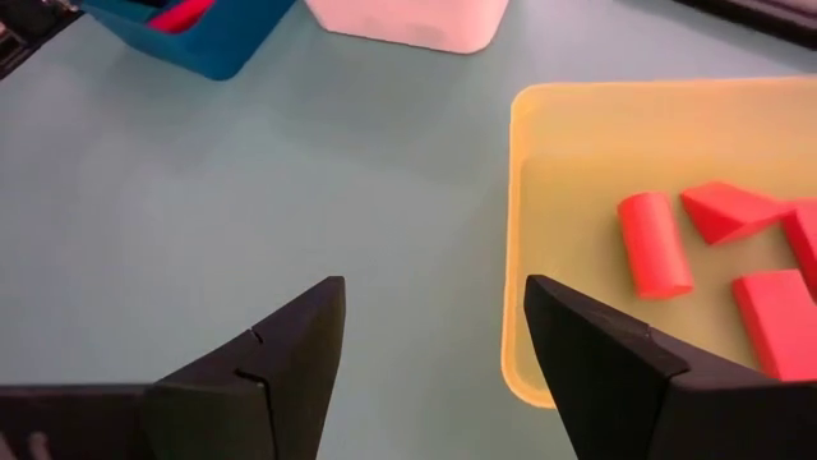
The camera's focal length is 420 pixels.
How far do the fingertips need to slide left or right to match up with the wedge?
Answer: right: 18.6 centimeters
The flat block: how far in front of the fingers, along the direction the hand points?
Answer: approx. 10.6 centimeters
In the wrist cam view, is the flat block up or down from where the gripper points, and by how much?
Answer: down: 7.1 centimeters
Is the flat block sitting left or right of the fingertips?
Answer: right
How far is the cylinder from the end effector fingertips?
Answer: approx. 19.8 centimeters
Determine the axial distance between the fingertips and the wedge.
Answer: approx. 14.2 centimeters
